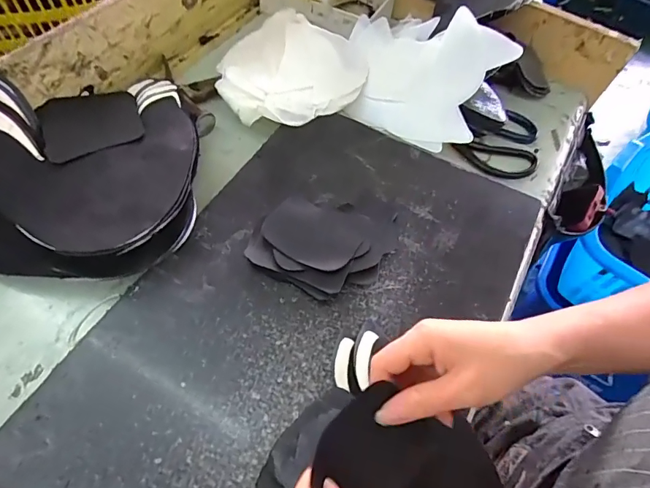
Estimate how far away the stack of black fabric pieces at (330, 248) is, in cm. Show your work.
Opposite edges: (245, 248), (394, 248)
True span ≈ 14.0 cm
Apparent span = 394 - 245 = 149 px
Focal length ≈ 430 px
Depth = focal length * true span / apparent span = 430 * 14.0 / 149 = 40.4 cm
